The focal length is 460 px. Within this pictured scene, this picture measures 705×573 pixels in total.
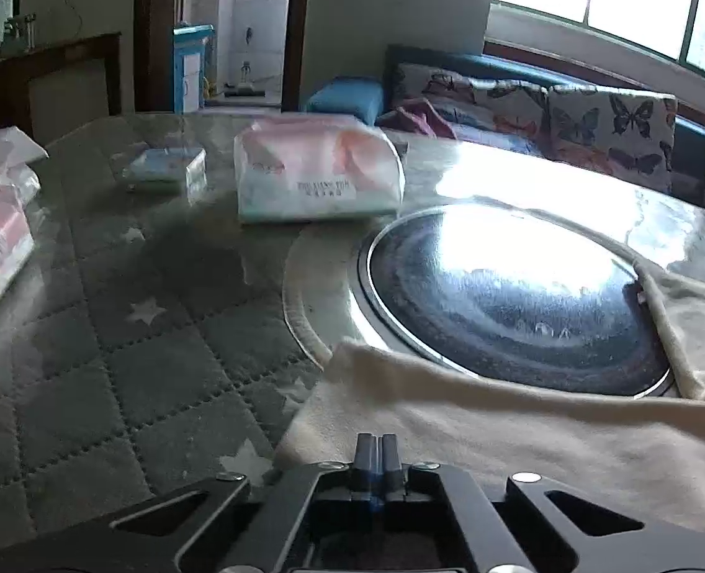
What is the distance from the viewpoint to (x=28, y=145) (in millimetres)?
344

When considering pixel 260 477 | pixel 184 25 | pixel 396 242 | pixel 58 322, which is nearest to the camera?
pixel 260 477

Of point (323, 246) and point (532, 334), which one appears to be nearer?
point (532, 334)

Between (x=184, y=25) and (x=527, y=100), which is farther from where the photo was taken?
(x=184, y=25)

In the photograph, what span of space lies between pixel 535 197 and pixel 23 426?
1.577 ft

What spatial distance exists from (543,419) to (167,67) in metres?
2.58

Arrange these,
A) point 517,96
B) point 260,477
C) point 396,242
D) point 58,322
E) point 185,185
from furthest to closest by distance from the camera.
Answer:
point 517,96
point 185,185
point 396,242
point 58,322
point 260,477

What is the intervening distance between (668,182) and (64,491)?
7.339ft

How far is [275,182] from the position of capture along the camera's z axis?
32.3 cm

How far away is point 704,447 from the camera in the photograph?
0.551 ft

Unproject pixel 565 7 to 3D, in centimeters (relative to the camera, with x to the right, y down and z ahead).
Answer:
(125.2, -174.5, 221.7)

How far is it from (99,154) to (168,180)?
18.0 cm

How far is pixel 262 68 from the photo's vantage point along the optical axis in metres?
4.07

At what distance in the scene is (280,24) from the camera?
3776 millimetres

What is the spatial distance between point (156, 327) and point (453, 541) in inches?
8.15

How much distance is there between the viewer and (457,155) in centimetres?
54.4

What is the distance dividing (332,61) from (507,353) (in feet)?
6.49

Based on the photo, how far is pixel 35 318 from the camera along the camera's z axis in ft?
0.76

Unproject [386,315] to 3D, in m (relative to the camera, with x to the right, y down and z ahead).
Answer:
(0.020, 0.017, 0.269)

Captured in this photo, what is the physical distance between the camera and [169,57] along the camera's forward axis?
6.979 feet

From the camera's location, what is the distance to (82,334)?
0.741 ft

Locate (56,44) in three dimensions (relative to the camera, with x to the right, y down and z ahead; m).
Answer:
(-1.445, -1.218, 1.670)

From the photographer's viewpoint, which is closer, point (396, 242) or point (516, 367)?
point (516, 367)
